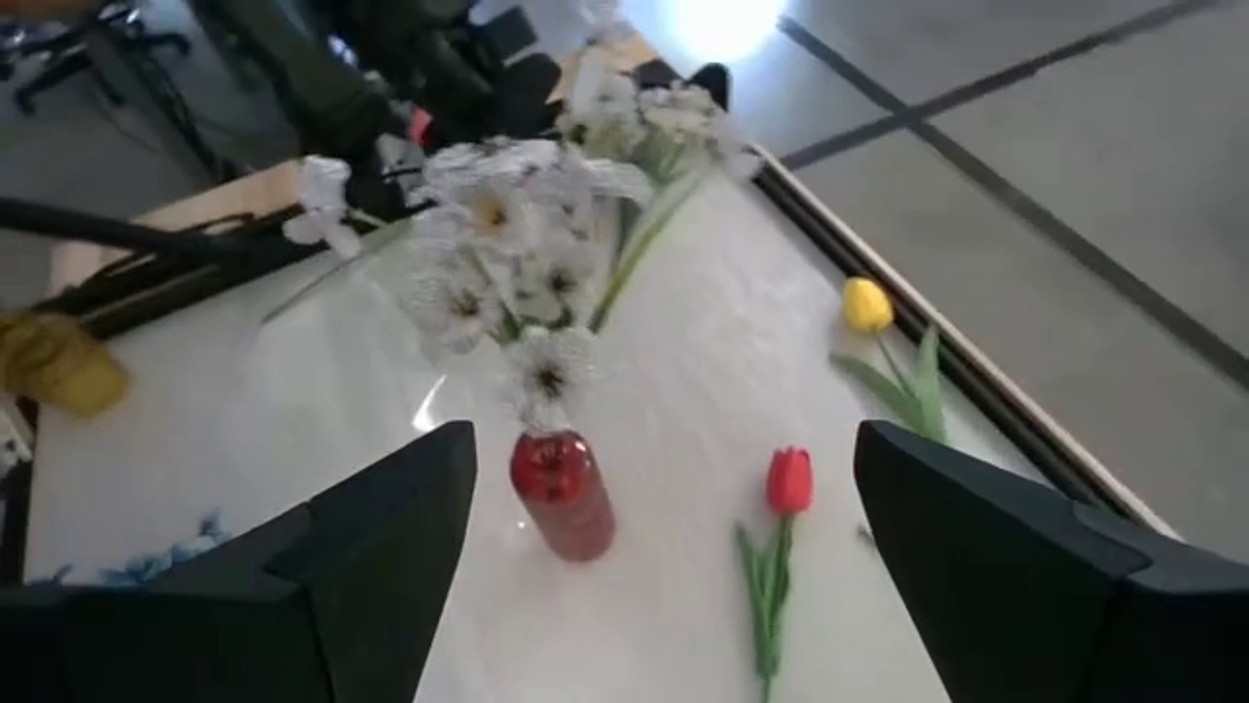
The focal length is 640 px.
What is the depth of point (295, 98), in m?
0.543
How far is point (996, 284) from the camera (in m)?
1.594
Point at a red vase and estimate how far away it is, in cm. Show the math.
Position in the image: (557, 479)
Edges: (527, 507), (603, 480)
Apparent size = sqrt((603 - 527)^2 + (507 - 480)^2) = 81 px
Physical size ≈ 5.0 cm
Distance from the camera = focal length * physical size / apparent size = 640 * 5.0 / 81 = 39.5 cm
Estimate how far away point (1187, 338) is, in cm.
144.5
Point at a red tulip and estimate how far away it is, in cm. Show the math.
Position in the image: (791, 459)
Edges: (790, 448), (790, 514)
Apparent size = 514 - 448 = 66 px
Physical size ≈ 4.6 cm
Distance from the camera = focal length * physical size / apparent size = 640 * 4.6 / 66 = 44.6 cm
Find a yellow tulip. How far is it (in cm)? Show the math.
Position in the image: (865, 301)
Edges: (868, 280), (868, 332)
Apparent size = 332 - 280 = 52 px
Physical size ≈ 4.5 cm
Distance from the camera = focal length * physical size / apparent size = 640 * 4.5 / 52 = 55.4 cm
